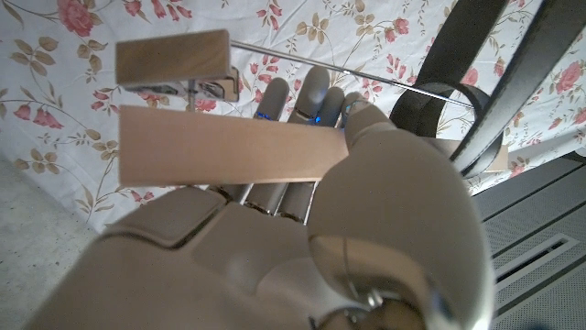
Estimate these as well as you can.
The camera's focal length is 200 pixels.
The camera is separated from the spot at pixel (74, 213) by 44 cm.
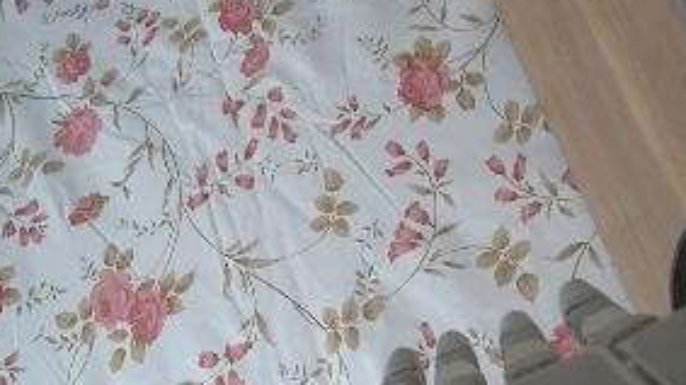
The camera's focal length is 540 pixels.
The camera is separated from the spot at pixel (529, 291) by 47 cm.
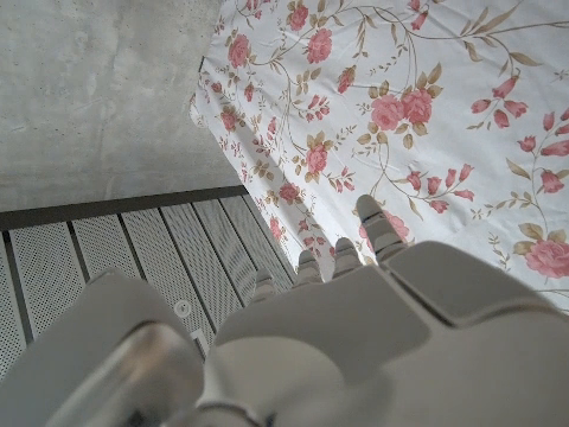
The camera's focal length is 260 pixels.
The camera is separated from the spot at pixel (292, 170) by 64 cm.
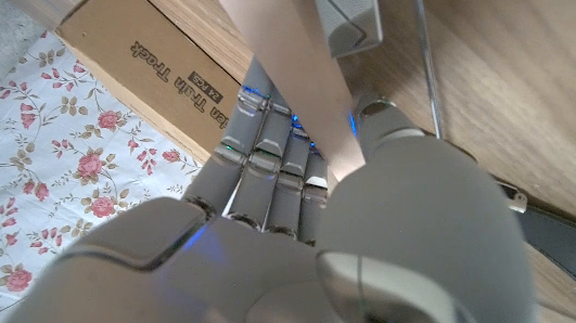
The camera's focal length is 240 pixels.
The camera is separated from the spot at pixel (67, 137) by 64 cm.
